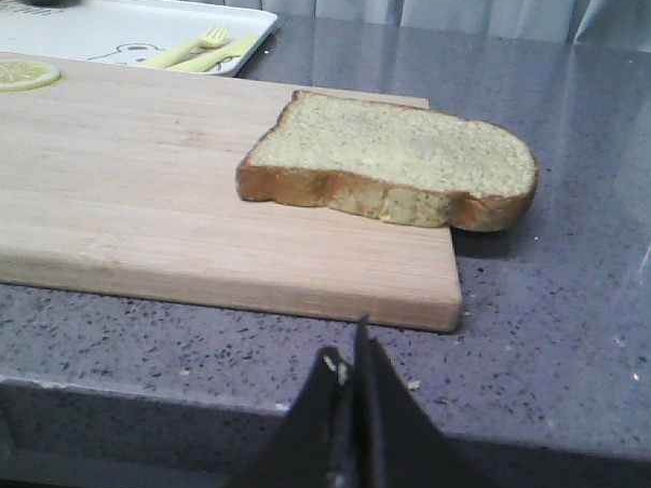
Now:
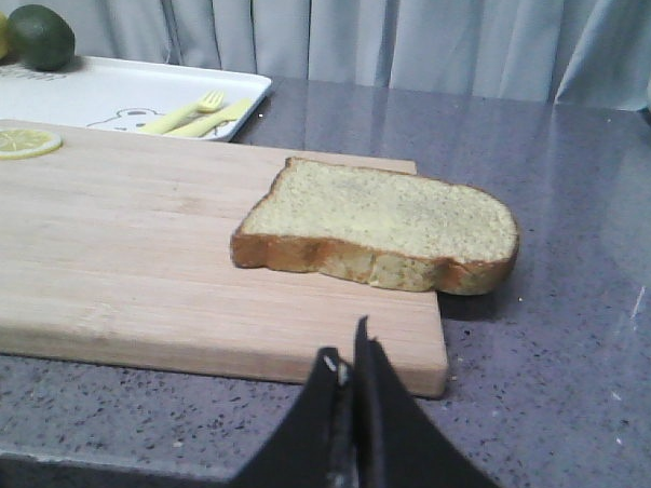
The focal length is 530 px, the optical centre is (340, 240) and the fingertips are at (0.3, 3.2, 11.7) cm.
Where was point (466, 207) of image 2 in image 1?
[482, 142]
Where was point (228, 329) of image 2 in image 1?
[235, 261]
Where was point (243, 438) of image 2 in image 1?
[251, 368]
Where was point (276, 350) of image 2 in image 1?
[285, 282]
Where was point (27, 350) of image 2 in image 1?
[28, 279]
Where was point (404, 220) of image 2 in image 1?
[417, 155]
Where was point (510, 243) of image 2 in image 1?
[528, 178]
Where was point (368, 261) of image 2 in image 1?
[380, 195]
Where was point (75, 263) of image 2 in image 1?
[75, 194]
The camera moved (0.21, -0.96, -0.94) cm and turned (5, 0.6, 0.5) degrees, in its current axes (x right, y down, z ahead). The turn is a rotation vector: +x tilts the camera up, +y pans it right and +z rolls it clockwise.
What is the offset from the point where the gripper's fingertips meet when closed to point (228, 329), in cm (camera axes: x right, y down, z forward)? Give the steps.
Match in image 1: (235, 261)
Lens distortion: small
Corrected for the turn = (235, 261) rotated by (-5, -0.6, -0.5) degrees = (229, 309)
Shift in y = 309 - 329 = -20 px
Pixels from centre = 309 - 240 = 69 px
Depth = (focal length × move down - pixels from centre × move ahead) / shift = (530 × (-0.96) - 69 × (-0.94)) / (-20) = (-508.8 - (-64.86)) / (-20) = -443.94 / (-20) = 22.2 cm
Right of the camera = (x - centre x) × depth / focal length = (228 - 340) × 22.2 / 530 = -4.7 cm
Down from the camera = (y - centre y) × depth / focal length = (329 - 240) × 22.2 / 530 = 3.7 cm
Offset = (right, down, depth) - fingertips = (-4.7, 3.7, 22.2) - (0.3, 3.2, 11.7) = (-5.0, 0.5, 10.5) cm
Is that point where the fingertips would close? no
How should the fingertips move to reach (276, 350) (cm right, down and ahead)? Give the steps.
Match in image 1: (285, 282)
Lens distortion: small
Corrected for the turn = (285, 282) rotated by (-5, -0.6, -0.5) degrees = (279, 330)
Shift in y = 330 - 350 = -20 px
Pixels from centre = 330 - 240 = 90 px
Depth = (focal length × move down - pixels from centre × move ahead) / shift = (530 × (-0.96) - 90 × (-0.94)) / (-20) = (-508.8 - (-84.6)) / (-20) = -424.2 / (-20) = 21.2 cm
Right of the camera = (x - centre x) × depth / focal length = (276 - 340) × 21.2 / 530 = -2.6 cm
Down from the camera = (y - centre y) × depth / focal length = (350 - 240) × 21.2 / 530 = 4.4 cm
Offset = (right, down, depth) - fingertips = (-2.6, 4.4, 21.2) - (0.3, 3.2, 11.7) = (-2.9, 1.2, 9.5) cm
Is that point where the fingertips would close? no
